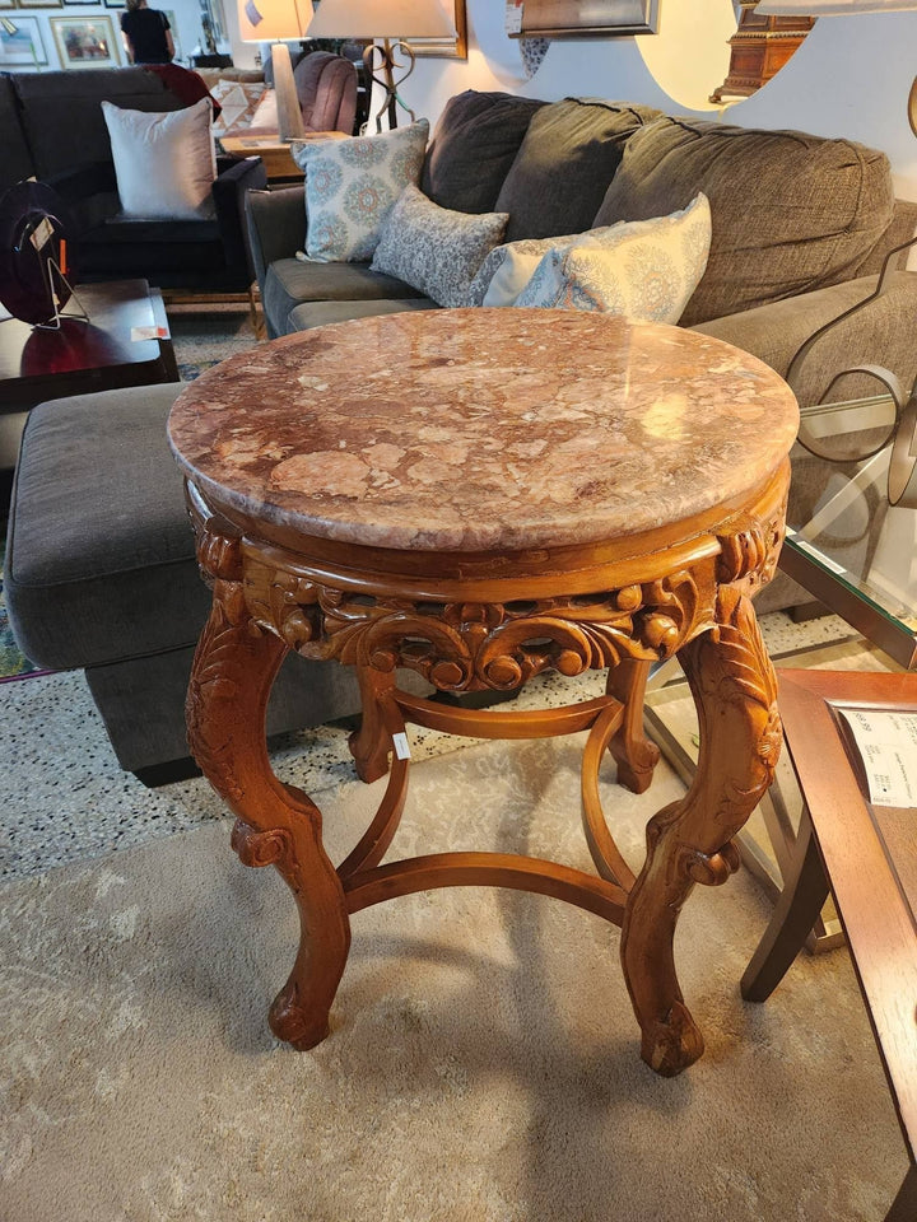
The physical length of the white throw pillow at x=628, y=266 comes to roughly 0.37 metres.
Measured across, the blue patterned throw pillow at x=355, y=189 comes to 0.39 metres.
From the viewpoint of this photo, the blue patterned throw pillow at x=355, y=189 is 3.46 metres away.
The overall length of the blue patterned throw pillow at x=355, y=189 works out to 0.59 metres.
